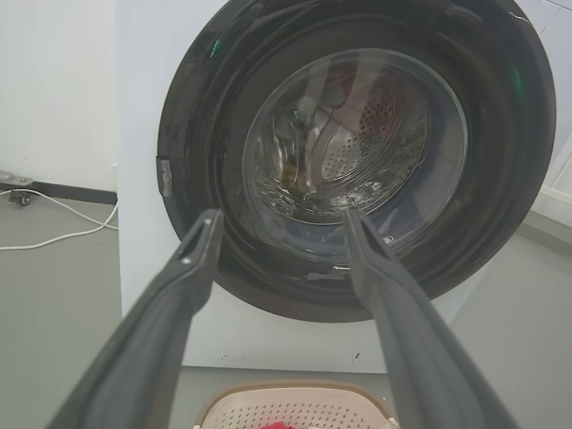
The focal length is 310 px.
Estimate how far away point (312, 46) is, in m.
0.34
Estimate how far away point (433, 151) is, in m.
0.45
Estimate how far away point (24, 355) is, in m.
0.58
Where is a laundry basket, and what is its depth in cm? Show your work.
Pixel: (291, 404)
Edge pixels: (205, 406), (385, 406)
Size in pixels = 385 - 205 = 180 px
Physical size ≈ 27.3 cm
Depth = focal length * physical size / size in pixels = 310 * 27.3 / 180 = 47.0 cm
